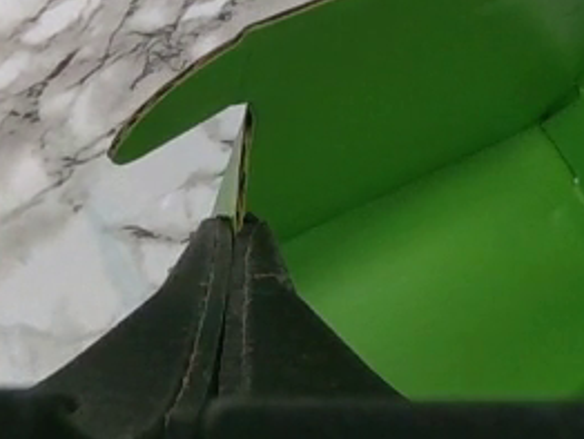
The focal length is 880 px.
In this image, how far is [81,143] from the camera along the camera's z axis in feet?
0.855

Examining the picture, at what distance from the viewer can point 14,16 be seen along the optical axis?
26.9 centimetres

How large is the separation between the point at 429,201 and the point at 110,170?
9.4 cm

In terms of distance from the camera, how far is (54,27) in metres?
0.269

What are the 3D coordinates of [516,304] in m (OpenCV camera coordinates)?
(0.063, 0.023, 0.251)

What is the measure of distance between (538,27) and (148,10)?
0.461ft

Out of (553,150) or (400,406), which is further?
(553,150)

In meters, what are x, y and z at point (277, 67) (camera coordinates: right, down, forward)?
(-0.002, -0.024, 0.134)

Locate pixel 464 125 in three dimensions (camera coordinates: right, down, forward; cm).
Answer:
(4.4, -2.4, 22.3)

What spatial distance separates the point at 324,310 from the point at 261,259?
121mm

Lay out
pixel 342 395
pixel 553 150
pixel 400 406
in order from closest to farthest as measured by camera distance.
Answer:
pixel 400 406 → pixel 342 395 → pixel 553 150

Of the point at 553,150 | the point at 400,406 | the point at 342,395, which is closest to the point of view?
the point at 400,406

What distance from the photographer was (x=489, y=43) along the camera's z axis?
173 mm

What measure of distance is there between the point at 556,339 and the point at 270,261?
0.153 meters

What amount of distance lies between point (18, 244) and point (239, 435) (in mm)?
229

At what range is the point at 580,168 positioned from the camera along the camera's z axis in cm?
25.6

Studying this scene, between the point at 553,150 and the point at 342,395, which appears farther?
the point at 553,150

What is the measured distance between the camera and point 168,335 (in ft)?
0.314

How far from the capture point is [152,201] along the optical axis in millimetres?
259

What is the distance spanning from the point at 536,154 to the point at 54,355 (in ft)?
0.489

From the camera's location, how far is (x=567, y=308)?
0.833 ft

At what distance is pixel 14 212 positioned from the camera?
25.2cm
